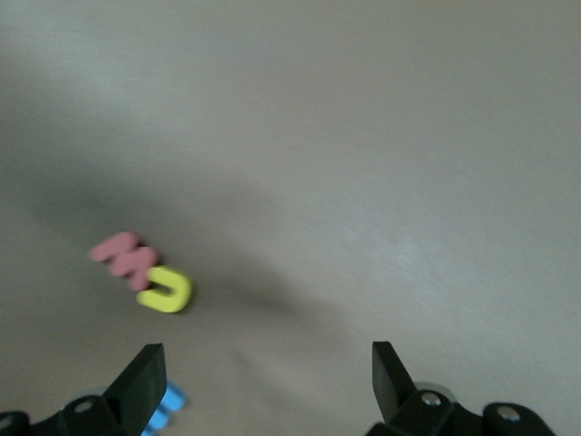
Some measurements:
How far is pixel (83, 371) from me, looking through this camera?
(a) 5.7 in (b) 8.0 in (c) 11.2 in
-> b
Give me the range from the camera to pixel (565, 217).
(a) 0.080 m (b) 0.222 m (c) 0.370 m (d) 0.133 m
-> b
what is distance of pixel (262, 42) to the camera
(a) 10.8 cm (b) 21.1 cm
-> b
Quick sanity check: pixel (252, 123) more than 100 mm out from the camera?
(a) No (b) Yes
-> b
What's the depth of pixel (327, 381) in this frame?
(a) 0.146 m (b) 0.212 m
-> b
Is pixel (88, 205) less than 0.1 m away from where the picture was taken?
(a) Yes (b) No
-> b
